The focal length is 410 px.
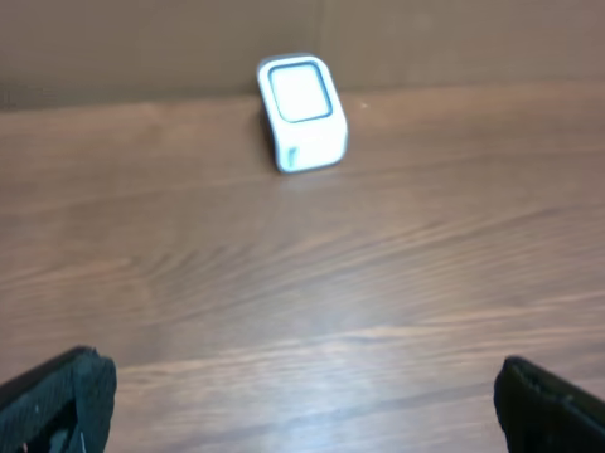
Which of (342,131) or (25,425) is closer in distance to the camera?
(25,425)

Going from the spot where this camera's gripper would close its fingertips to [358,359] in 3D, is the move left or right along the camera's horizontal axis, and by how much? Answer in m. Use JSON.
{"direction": "right", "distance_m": 0.057}

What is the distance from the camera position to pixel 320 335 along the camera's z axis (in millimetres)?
422

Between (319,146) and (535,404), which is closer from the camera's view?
(535,404)

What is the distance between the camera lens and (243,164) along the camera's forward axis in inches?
21.07

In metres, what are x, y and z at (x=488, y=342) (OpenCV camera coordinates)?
(0.198, 0.124, 0.433)

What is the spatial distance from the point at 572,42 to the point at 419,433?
633mm

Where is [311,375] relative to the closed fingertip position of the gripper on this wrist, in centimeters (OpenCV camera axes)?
(1.0, 11.2, 30.4)

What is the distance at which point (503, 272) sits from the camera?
48.2cm

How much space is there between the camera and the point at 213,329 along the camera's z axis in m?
0.415

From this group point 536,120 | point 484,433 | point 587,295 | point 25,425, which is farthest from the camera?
point 536,120

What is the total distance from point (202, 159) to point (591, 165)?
556 mm

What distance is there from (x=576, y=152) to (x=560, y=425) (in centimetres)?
66.0

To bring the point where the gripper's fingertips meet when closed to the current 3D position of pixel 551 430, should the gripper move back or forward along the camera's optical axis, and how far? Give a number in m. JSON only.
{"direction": "back", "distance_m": 0.020}

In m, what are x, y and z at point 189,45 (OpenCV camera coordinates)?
(-0.149, -0.239, 0.539)

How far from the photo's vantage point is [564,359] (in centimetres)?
43.1

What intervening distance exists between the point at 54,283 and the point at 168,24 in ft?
1.107

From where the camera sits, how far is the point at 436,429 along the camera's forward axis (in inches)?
15.07

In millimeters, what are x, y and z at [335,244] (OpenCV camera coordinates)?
(39, 21, 482)

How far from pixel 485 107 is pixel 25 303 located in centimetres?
66.9

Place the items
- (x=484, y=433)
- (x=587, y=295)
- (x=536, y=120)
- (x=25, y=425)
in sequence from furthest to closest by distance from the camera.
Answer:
(x=536, y=120)
(x=587, y=295)
(x=484, y=433)
(x=25, y=425)

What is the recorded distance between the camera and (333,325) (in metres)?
0.429

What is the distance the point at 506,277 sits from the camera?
0.478 meters

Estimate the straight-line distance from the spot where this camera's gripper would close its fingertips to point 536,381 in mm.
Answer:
50

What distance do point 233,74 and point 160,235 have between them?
0.265 m

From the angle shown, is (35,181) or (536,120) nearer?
(35,181)

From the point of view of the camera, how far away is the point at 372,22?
0.549m
